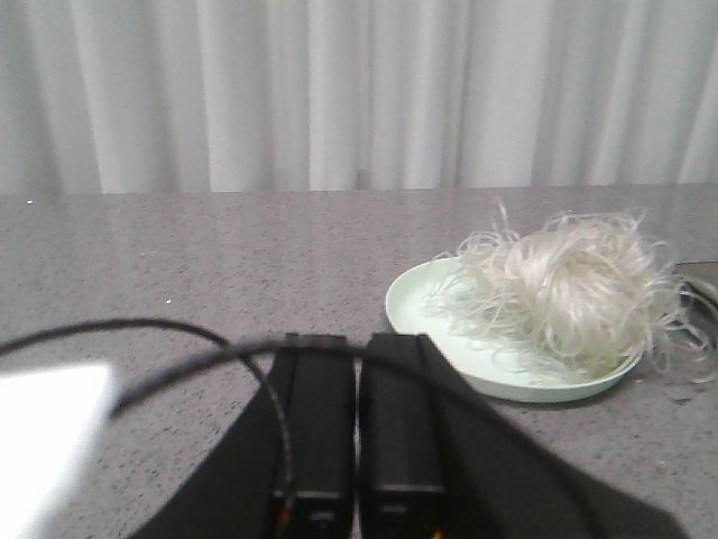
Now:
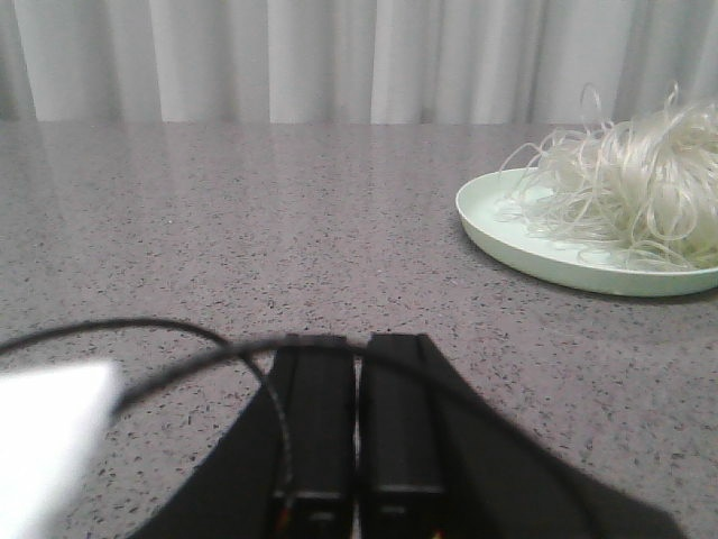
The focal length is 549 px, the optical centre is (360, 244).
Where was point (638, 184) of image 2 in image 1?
[539, 299]
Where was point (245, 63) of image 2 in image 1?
[184, 135]
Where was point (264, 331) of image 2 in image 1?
hidden
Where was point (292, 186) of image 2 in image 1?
[234, 278]
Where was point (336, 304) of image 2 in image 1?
hidden
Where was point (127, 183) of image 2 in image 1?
[70, 280]
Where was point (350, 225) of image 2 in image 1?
[290, 326]
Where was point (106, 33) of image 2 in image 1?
[41, 108]
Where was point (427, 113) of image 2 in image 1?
[363, 177]
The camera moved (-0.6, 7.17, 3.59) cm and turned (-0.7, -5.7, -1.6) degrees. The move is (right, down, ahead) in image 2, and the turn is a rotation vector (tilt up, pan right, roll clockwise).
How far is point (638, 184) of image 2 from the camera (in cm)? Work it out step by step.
In image 1: (539, 299)
Lens distortion: small
With the camera's turn undone = (539, 299) rotated by (0.7, 5.7, 1.6) degrees = (600, 300)
Shift in y = 300 − 184 = 116 px
Pixels from centre = 300 − 244 = 56 px
Depth = (focal length × move down − pixels from centre × move ahead) ÷ shift = (549 × 7.17 − 56 × 3.59) ÷ 116 = (3936.33 − 201.04) ÷ 116 = 3735.29 ÷ 116 = 32.2 cm
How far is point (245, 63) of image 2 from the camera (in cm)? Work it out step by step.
In image 1: (184, 135)
Lens distortion: small
With the camera's turn undone = (184, 135) rotated by (0.7, 5.7, 1.6) degrees = (245, 127)
Shift in y = 127 − 63 = 64 px
Pixels from centre = 127 − 244 = -117 px
Depth = (focal length × move down − pixels from centre × move ahead) ÷ shift = (549 × 7.17 − (-117) × 3.59) ÷ 64 = (3936.33 − (-420.03)) ÷ 64 = 4356.36 ÷ 64 = 68.1 cm
